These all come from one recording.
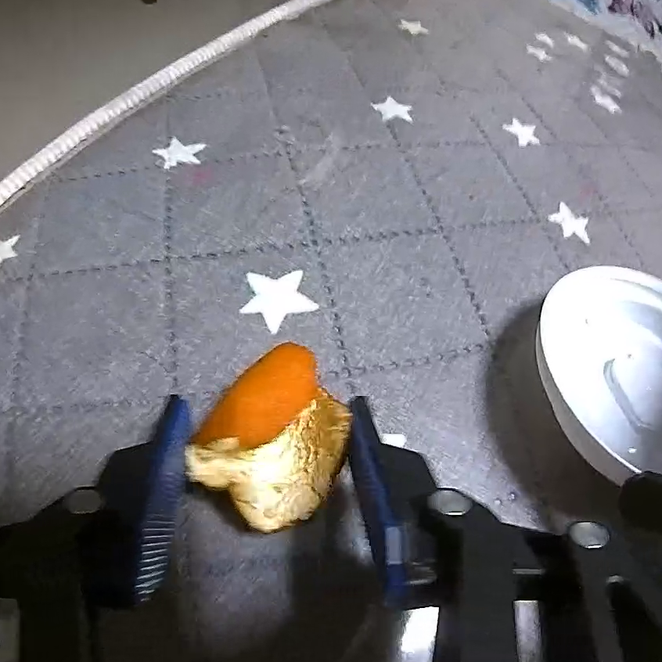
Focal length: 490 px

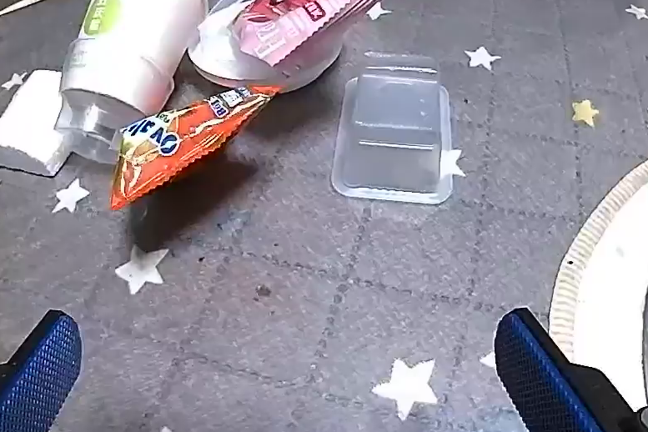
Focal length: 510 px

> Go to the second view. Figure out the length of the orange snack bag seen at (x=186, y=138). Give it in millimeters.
From one end to the other, the orange snack bag seen at (x=186, y=138) is roughly 74 mm.
